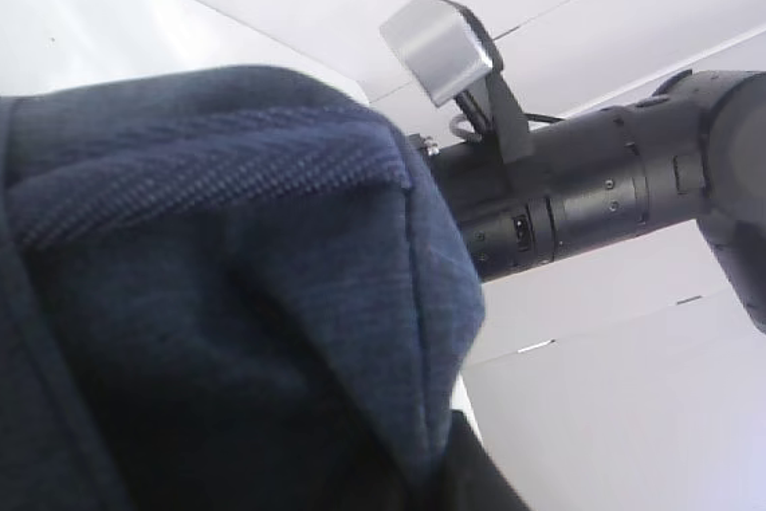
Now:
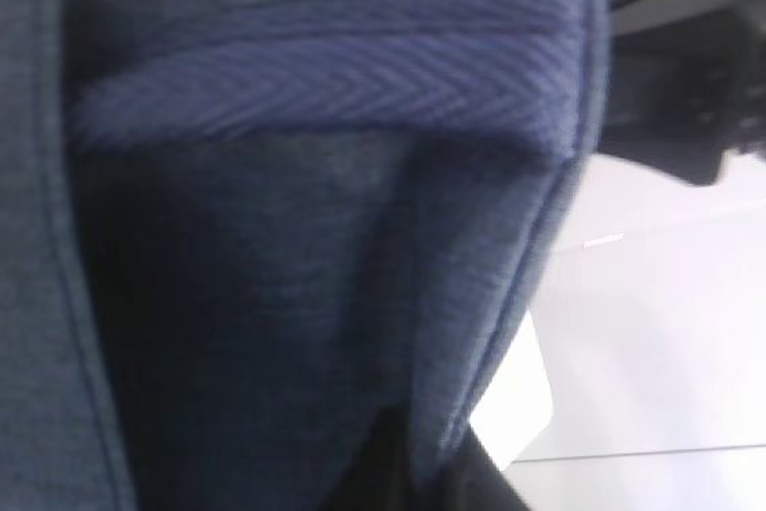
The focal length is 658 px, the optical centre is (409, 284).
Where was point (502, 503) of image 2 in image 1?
on the gripper
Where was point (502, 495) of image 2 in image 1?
on the gripper
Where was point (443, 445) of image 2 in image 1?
on the gripper
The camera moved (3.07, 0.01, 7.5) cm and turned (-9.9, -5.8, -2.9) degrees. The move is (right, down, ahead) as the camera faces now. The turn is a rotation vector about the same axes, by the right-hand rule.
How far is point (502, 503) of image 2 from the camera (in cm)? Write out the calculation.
In image 1: it moves with the camera, so can't triangulate
Depth by eye ≈ 8.6 cm
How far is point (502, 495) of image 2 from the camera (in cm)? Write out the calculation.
In image 1: it moves with the camera, so can't triangulate
Depth by eye ≈ 8.8 cm
